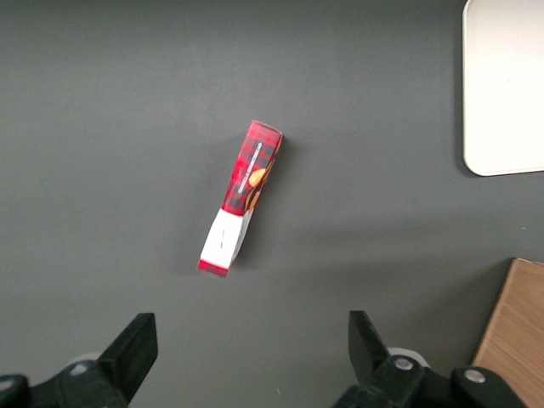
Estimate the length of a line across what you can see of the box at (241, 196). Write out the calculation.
Physical span ≈ 19.8 cm
Edge pixels: (212, 272), (268, 127)
Span in the image = √((268 - 212)² + (272 - 127)²) = 155 px
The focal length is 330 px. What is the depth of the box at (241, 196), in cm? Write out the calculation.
Depth = focal length · physical span / span in the image = 330 · 19.8 / 155 = 42.2 cm
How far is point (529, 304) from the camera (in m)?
0.472
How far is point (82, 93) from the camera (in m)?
0.506
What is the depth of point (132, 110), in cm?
50.8
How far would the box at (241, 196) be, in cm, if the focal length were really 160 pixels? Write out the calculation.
Depth = focal length · physical span / span in the image = 160 · 19.8 / 155 = 20.4 cm
